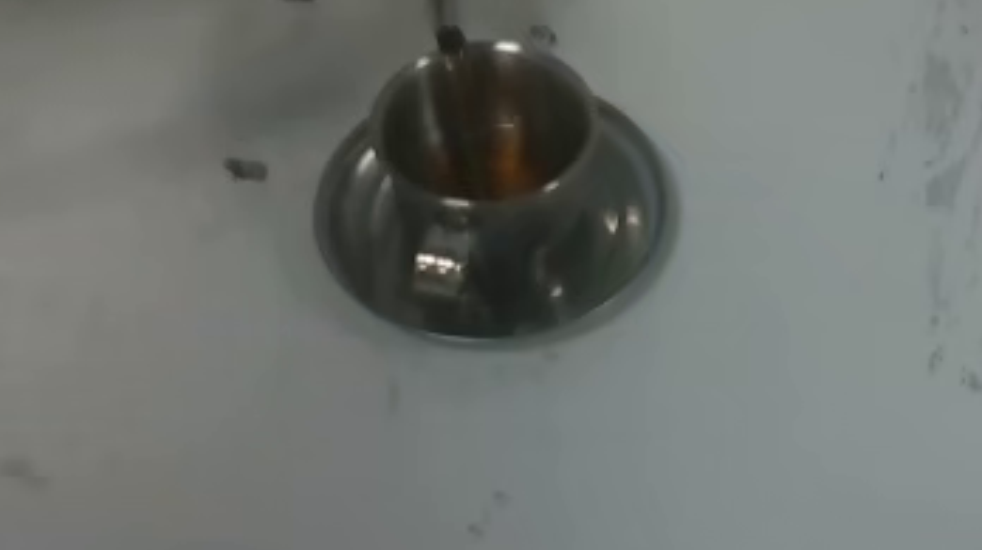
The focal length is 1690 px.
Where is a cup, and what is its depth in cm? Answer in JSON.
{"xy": [483, 136], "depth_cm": 45.4}
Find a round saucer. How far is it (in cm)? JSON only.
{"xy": [616, 243], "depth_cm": 45.2}
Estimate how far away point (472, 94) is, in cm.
45.1
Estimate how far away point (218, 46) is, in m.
0.510
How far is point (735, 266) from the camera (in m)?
0.461
